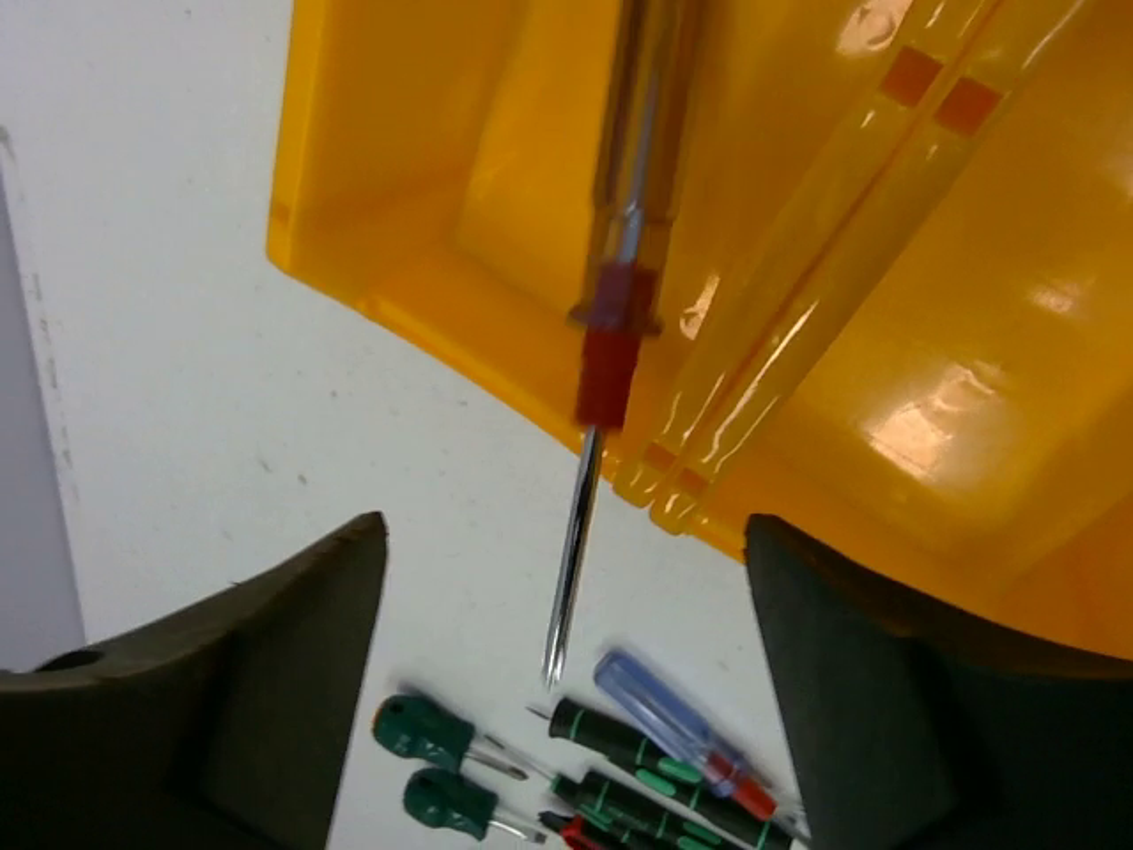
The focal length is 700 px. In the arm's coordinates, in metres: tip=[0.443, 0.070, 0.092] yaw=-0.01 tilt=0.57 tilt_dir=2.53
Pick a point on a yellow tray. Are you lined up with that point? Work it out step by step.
Yellow tray: pixel (887, 367)
Going straight down, the gripper lands at: (623, 469)
Gap right in the image ~ 0.052 m
Gap up in the image ~ 0.008 m
Image right, in the arm's axes = (cos(yaw), sin(yaw)) = (cos(-0.01), sin(-0.01)) = (1.000, -0.010)
Image up, in the arm's axes = (-sin(yaw), cos(yaw)) = (0.010, 1.000)
Move = gap right * image right + gap up * image up = 0.052 * (1.000, -0.010) + 0.008 * (0.010, 1.000) = (0.052, 0.007) m
New position = tip + move = (0.443, 0.070) + (0.052, 0.007) = (0.495, 0.077) m
Distance to move = sqrt(0.052**2 + 0.007**2) = 0.052 m
Lined up (within 0.02 m)? 0.052 >= 0.02, so no
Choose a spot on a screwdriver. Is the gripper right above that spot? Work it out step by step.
Screwdriver: pixel (655, 48)
Going straight down, the gripper lands at: (623, 469)
Gap right in the image ~ -0.017 m (measured in the arm's xy plane; from this camera angle, the point appears right of the landing spot)
Gap up in the image ~ 0.090 m
Image right, in the arm's axes = (cos(yaw), sin(yaw)) = (cos(-0.01), sin(-0.01)) = (1.000, -0.010)
Image up, in the arm's axes = (-sin(yaw), cos(yaw)) = (0.010, 1.000)
Move = gap right * image right + gap up * image up = -0.017 * (1.000, -0.010) + 0.090 * (0.010, 1.000) = (-0.016, 0.090) m
New position = tip + move = (0.443, 0.070) + (-0.016, 0.090) = (0.427, 0.160) m
Distance to move = sqrt((-0.016)**2 + 0.090**2) = 0.091 m
Lined up (within 0.02 m)? 0.091 >= 0.02, so no
